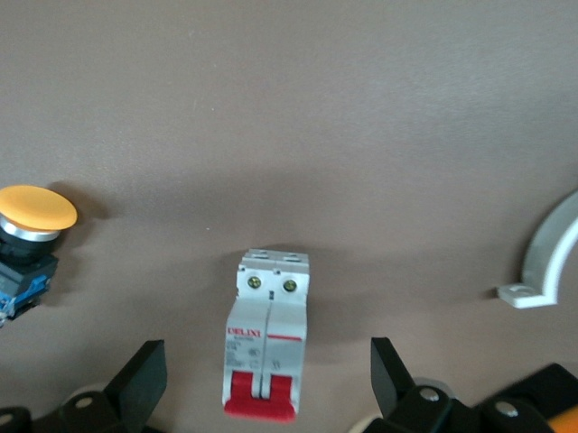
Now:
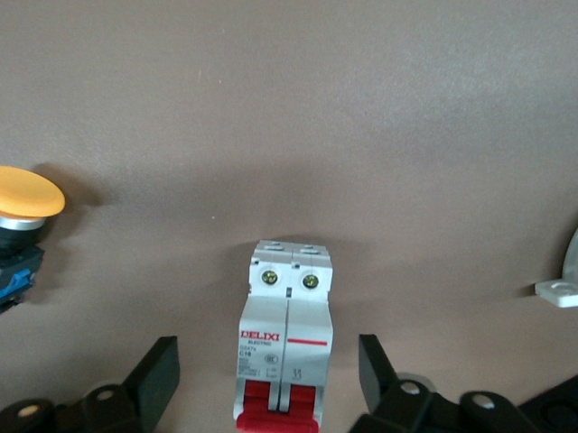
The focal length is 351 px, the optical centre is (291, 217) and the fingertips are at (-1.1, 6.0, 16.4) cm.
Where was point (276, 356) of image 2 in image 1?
[258, 350]
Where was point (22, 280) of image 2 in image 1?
[39, 285]
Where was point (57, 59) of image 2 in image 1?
[70, 91]
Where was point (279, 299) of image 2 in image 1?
[262, 301]
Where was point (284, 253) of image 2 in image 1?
[269, 261]
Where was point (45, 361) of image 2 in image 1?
[59, 357]
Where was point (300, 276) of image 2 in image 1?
[281, 281]
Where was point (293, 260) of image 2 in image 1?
[275, 267]
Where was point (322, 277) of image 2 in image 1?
[300, 282]
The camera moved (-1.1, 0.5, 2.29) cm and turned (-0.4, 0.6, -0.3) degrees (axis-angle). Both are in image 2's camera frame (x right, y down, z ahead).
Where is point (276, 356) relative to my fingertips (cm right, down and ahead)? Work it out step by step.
Match in image 1: (258, 350)
Lens distortion: small
Without the rotation = (258, 350) rotated by (0.4, -0.6, 0.3) degrees = (254, 347)
Shift in x = 254 − 276 = -22 px
Pixels from centre = 254 − 291 = -37 px
Depth = (focal length × move right − pixels from centre × move ahead) / shift = (351 × (-1.1) − (-37) × 2.29) / (-22) = (-386.1 − (-84.73)) / (-22) = -301.37 / (-22) = 13.7 cm
Right of the camera = (x − centre x) × depth / focal length = (276 − 291) × 13.7 / 351 = -0.6 cm
Down from the camera = (y − centre y) × depth / focal length = (356 − 217) × 13.7 / 351 = 5.4 cm
From the fingertips = (right, down, depth) − fingertips = (-0.6, 5.4, 13.7) − (-1.1, 6.0, 16.4) = (0.5, -0.6, -2.7) cm
Between the fingers? maybe
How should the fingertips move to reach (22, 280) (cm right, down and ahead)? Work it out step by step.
Match in image 1: (39, 285)
Lens distortion: small
Without the rotation = (39, 285) rotated by (0.4, -0.6, 0.3) degrees = (33, 282)
Shift in x = 33 − 22 = 11 px
Pixels from centre = 33 − 291 = -258 px
Depth = (focal length × move right − pixels from centre × move ahead) / shift = (351 × (-1.1) − (-258) × 2.29) / 11 = (-386.1 − (-590.82)) / 11 = 204.72 / 11 = 18.6 cm
Right of the camera ≈ -14.5 cm
Down from the camera ≈ 3.4 cm
From the fingertips = (right, down, depth) − fingertips = (-14.5, 3.4, 18.6) − (-1.1, 6.0, 16.4) = (-13.4, -2.6, 2.2) cm
Between the fingers? no
